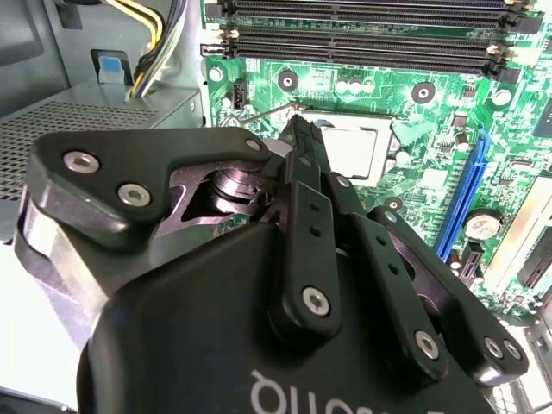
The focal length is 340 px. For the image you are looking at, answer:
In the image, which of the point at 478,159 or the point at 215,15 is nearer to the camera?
the point at 215,15

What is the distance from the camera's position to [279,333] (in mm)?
67

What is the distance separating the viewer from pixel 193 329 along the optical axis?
0.197ft

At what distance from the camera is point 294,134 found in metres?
0.149

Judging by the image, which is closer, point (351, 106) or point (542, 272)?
point (351, 106)

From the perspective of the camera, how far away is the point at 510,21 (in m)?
0.150

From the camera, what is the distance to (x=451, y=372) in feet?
0.263

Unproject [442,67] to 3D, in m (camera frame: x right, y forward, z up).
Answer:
(0.086, 0.172, 0.070)

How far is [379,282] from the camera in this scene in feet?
0.281

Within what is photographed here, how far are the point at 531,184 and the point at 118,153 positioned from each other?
0.740ft

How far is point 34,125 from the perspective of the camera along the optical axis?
17.5 cm

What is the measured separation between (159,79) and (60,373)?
173 mm

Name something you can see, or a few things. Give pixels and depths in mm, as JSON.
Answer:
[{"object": "cpu", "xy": [353, 147], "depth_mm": 206}]

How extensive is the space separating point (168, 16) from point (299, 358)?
0.185m

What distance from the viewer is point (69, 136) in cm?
7.9

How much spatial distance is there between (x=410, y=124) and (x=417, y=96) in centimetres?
1.7

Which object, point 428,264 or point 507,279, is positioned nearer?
point 428,264

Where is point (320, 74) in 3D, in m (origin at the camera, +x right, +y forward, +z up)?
(0.026, 0.192, 0.074)
